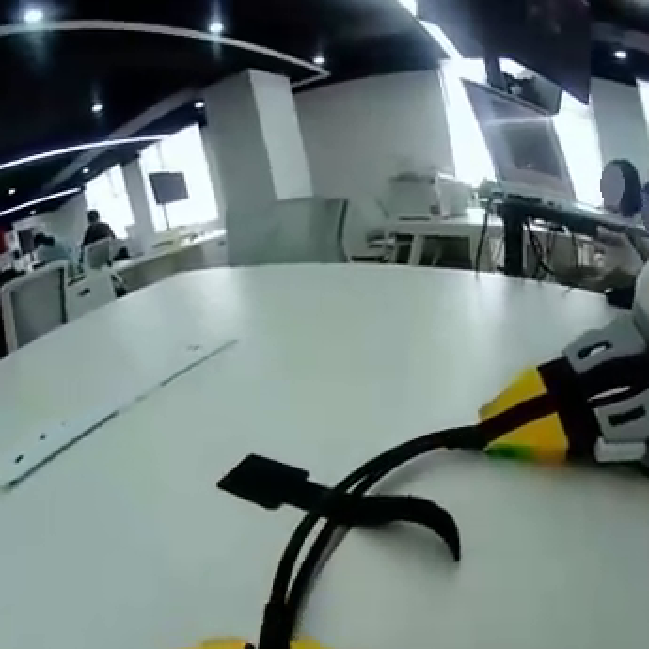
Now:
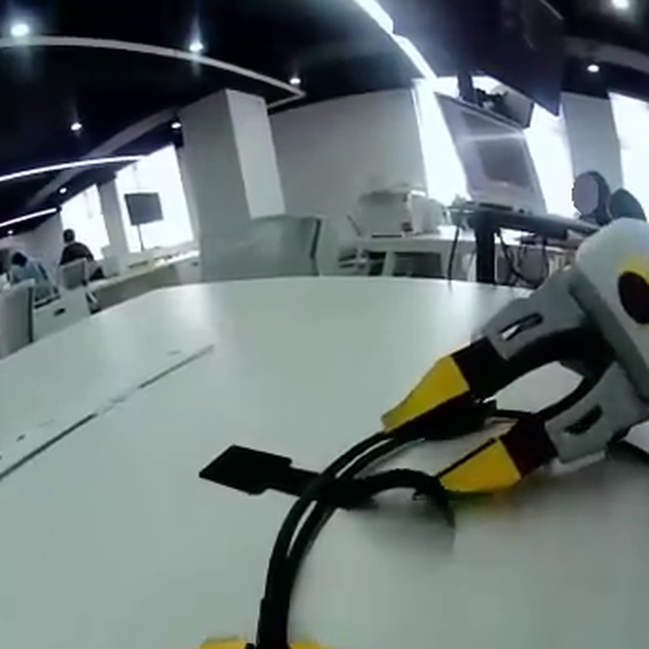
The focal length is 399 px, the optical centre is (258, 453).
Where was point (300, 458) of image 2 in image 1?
[316, 470]
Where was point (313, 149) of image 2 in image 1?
[339, 129]
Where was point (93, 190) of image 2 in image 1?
[116, 170]
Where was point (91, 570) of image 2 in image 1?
[109, 581]
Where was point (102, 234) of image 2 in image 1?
[127, 213]
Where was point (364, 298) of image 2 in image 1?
[390, 289]
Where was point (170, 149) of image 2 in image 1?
[194, 128]
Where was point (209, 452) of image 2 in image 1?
[228, 460]
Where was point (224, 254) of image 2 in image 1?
[250, 236]
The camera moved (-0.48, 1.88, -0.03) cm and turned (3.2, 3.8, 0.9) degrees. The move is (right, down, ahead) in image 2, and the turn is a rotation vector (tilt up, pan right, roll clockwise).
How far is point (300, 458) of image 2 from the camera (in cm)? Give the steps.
Match in image 1: (316, 470)
Lens distortion: small
Corrected for the turn = (316, 470) rotated by (-3.2, -3.8, -0.9) degrees = (290, 491)
Shift in y = 491 - 458 = 33 px
Pixels from centre = 491 - 453 = 38 px
Depth = (focal length * move down - pixels from centre * move ahead) / shift = (399 * 1.88 - 38 * (-0.03)) / 33 = (750.12 - (-1.14)) / 33 = 751.26 / 33 = 22.8 cm
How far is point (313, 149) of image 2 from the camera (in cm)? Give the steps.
Match in image 1: (339, 129)
Lens distortion: too large to triangulate
Estimated depth: about 361.1 cm
